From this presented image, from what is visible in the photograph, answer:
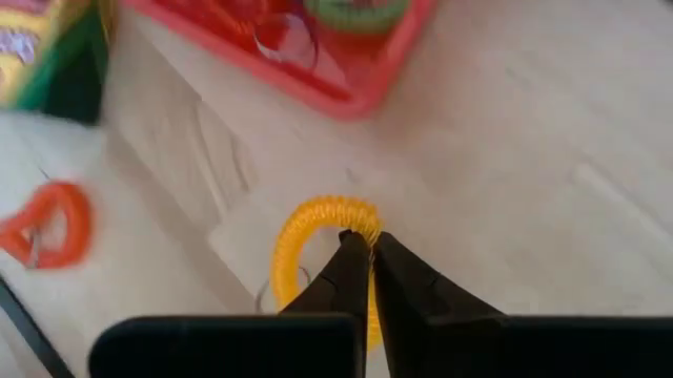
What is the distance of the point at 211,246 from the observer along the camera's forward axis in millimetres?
161

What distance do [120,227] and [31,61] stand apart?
0.285 ft

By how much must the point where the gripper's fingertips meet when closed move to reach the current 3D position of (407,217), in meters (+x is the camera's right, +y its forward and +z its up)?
(0.017, 0.028, 0.009)

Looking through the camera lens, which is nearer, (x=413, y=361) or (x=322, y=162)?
(x=413, y=361)

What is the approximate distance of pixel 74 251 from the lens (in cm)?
18.0

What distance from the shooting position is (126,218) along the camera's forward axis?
0.174 m

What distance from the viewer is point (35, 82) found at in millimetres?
157

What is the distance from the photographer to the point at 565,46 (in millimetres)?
123

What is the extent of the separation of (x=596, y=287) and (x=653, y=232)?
26mm

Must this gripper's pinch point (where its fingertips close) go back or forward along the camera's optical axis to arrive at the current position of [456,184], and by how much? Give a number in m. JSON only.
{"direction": "forward", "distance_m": 0.023}

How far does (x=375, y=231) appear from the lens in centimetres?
10.7

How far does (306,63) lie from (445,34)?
0.190ft

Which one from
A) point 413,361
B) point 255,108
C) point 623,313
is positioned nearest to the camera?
point 413,361

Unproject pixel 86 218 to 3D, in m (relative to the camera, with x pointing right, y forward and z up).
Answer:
(-0.135, 0.180, -0.014)

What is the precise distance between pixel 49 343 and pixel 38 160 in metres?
0.104

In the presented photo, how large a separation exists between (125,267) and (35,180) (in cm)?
8.0

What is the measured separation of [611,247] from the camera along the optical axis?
11.9 centimetres

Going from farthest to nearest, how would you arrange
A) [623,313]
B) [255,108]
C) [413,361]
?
[255,108], [623,313], [413,361]

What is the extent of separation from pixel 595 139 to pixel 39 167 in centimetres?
27.1

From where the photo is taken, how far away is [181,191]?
6.51 inches

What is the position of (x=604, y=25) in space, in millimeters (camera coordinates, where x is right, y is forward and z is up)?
(94, 120, 59)

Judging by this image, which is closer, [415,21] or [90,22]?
[415,21]

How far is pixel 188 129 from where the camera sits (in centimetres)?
16.5

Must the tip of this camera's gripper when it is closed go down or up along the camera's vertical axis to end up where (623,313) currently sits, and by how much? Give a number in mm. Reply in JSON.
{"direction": "down", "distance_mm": 23}

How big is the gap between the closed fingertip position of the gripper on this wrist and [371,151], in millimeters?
48

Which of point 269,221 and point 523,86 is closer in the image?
point 523,86

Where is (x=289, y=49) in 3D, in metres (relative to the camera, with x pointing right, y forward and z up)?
(-0.022, 0.148, 0.062)
